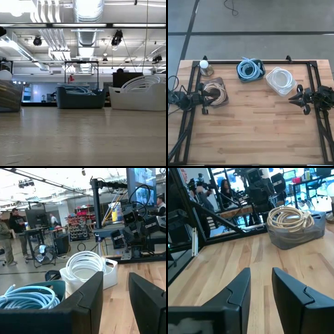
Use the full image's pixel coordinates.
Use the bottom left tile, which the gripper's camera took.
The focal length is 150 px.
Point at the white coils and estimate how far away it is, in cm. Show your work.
Location: (86, 267)
Endpoints: (67, 273), (101, 258)
Span in pixels = √((101 − 67)² + (273 − 258)²) = 37 px
True span ≈ 13.7 cm
Depth = focal length × true span ÷ span in pixels = 150 × 13.7 ÷ 37 = 55.5 cm
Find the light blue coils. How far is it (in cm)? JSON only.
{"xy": [22, 297], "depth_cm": 39.4}
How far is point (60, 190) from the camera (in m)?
5.154
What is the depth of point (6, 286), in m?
3.097
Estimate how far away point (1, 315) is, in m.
0.035
